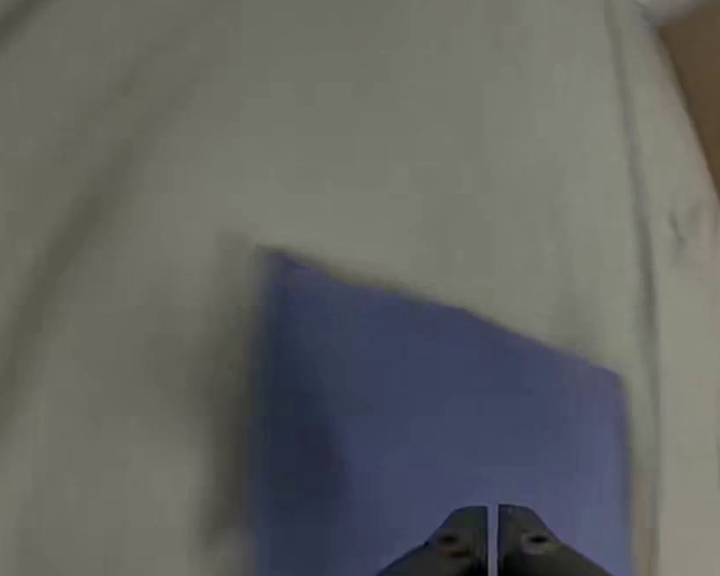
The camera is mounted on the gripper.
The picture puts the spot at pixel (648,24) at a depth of 89.7 centimetres.
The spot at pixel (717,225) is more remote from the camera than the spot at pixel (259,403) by 46.3 centimetres.
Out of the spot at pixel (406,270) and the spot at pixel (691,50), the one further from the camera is the spot at pixel (691,50).
